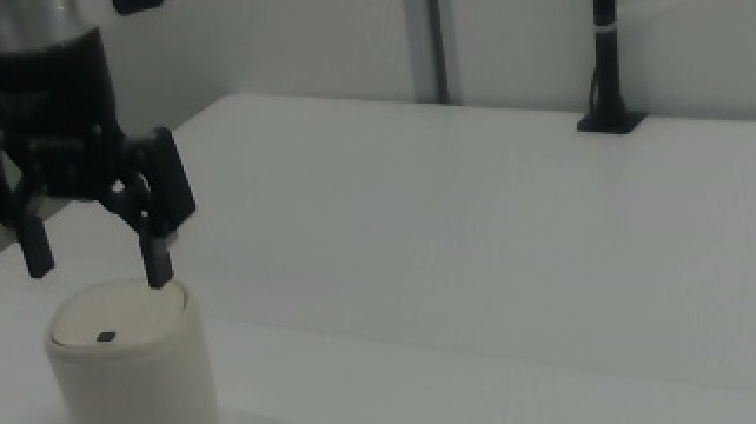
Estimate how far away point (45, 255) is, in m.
0.971
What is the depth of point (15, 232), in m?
0.954
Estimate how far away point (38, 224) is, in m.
0.961
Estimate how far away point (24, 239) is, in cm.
94.9
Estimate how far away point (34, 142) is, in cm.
90.1
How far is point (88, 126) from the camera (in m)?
0.872
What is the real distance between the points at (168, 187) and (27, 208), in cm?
10.4
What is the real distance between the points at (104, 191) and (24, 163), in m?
0.061
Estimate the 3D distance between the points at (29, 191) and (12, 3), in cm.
13.9
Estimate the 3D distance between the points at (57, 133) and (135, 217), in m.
0.073
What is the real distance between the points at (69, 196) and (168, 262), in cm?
7.5
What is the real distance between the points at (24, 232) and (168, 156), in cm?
12.5
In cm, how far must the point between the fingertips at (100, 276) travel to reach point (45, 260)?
4.3
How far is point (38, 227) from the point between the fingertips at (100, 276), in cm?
5.3
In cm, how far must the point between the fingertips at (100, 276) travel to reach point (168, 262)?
5.6
